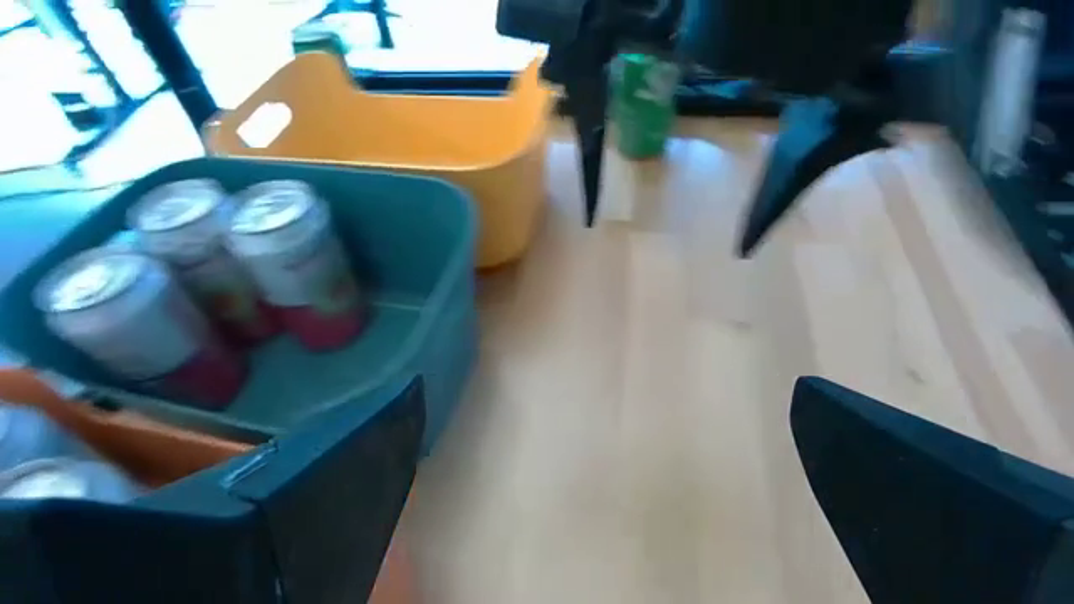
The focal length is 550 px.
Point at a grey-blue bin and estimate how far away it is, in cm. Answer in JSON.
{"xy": [405, 217], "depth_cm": 40.5}
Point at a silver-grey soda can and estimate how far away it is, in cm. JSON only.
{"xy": [61, 477], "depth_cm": 24.5}
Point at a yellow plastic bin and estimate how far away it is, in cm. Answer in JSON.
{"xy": [464, 140], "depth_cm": 56.7}
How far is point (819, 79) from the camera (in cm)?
16.8
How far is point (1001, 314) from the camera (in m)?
0.417
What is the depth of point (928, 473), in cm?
7.1
